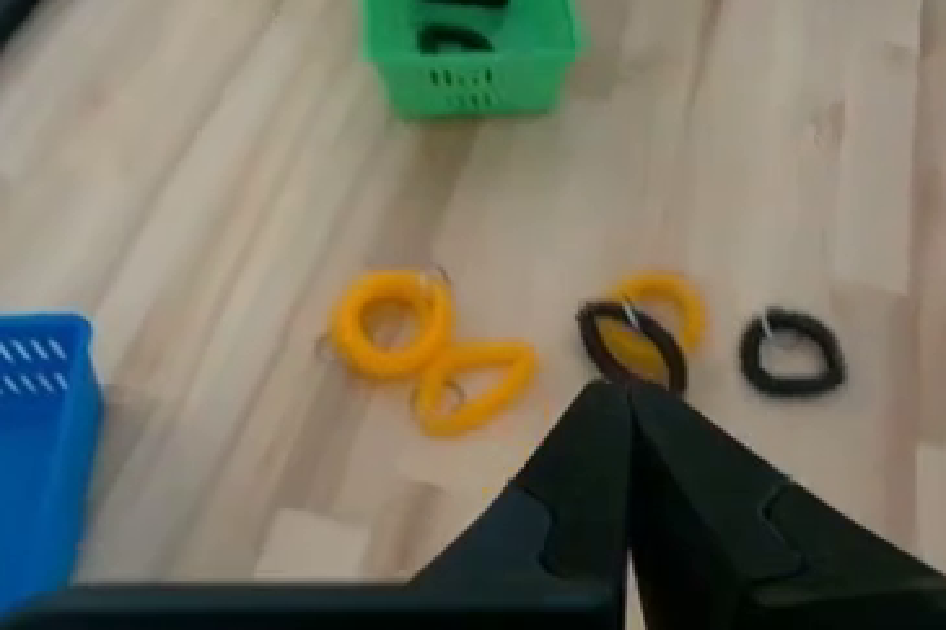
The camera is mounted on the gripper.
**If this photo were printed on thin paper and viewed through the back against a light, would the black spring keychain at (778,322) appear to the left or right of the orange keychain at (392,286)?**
left

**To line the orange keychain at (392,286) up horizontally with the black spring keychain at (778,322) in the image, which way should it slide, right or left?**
right

